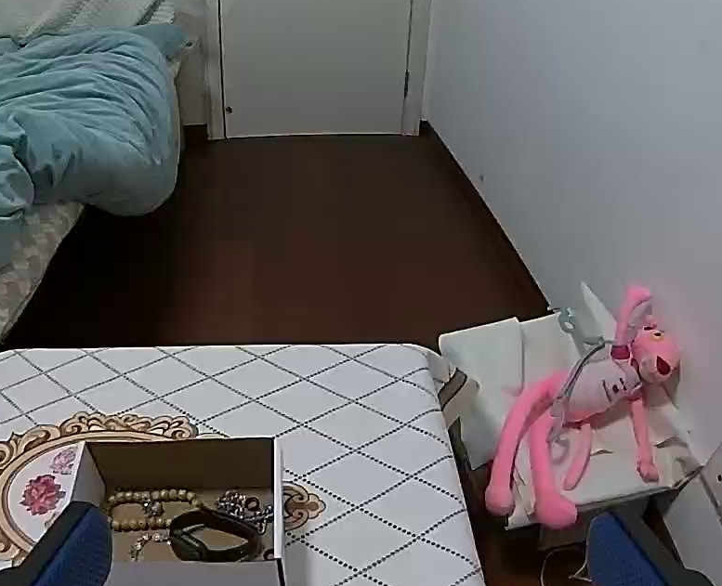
Is it the spot at (550, 103) or the spot at (717, 353) that's farther from the camera? The spot at (550, 103) is farther.
Measure the spot at (477, 289) to the spot at (334, 168), straight line. Roughly 88 centimetres.
Straight-line distance, the spot at (550, 103) to the spot at (328, 54)? approx 126 centimetres
Please tell me the depth of the spot at (334, 168) as seen from the camera. The camera is 219 centimetres from the spot at (334, 168).
What is the distance between the camera and the spot at (400, 391)? The depth is 62 centimetres.
which of the spot at (477, 289) and the spot at (308, 45) does the camera see from farther away My answer is the spot at (308, 45).
